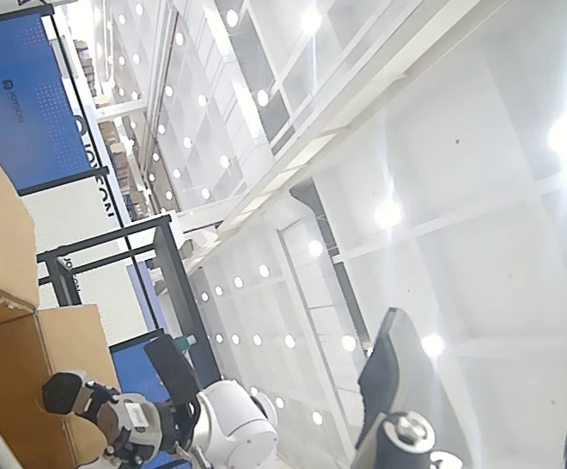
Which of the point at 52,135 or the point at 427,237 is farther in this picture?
the point at 427,237

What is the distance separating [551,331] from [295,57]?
4.344 meters

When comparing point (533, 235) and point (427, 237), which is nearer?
point (533, 235)

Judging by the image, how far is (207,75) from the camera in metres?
6.277

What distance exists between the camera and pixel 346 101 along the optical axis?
18.168 feet

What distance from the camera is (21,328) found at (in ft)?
1.491

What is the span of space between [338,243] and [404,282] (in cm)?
110.2

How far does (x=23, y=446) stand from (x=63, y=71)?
137.95 inches

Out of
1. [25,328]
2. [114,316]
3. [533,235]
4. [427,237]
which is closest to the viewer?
[25,328]

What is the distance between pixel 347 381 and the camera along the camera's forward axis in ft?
21.454

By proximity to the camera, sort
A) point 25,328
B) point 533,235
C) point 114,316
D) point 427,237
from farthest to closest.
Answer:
point 427,237 > point 533,235 > point 114,316 > point 25,328

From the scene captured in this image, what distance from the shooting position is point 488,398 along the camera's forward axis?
18.095 feet

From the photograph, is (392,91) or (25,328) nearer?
(25,328)

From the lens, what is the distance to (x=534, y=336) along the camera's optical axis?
16.247ft

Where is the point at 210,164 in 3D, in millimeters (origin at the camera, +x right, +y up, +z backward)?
(-1166, 1117, -6717)

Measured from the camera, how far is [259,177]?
256.50 inches

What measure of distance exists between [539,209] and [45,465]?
5204 mm

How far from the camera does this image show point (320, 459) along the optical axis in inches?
263.34

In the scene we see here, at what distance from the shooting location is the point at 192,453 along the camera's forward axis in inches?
16.83

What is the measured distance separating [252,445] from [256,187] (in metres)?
6.047

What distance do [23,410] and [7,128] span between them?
3.254m

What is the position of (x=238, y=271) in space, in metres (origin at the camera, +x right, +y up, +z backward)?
(-0.776, -0.640, -7.288)

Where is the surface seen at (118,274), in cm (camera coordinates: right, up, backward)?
(-125.5, -28.9, -302.0)
